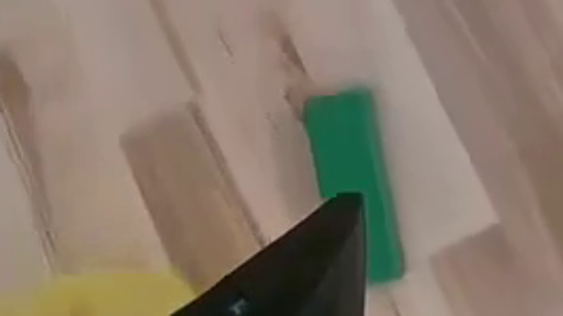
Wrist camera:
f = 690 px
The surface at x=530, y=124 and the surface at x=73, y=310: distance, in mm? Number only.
209
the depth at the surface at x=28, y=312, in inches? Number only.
13.2
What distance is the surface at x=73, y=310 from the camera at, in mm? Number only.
326
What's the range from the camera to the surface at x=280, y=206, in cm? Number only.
28.9
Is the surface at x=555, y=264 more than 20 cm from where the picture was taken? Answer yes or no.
Yes
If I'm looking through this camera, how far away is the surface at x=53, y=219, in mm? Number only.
331
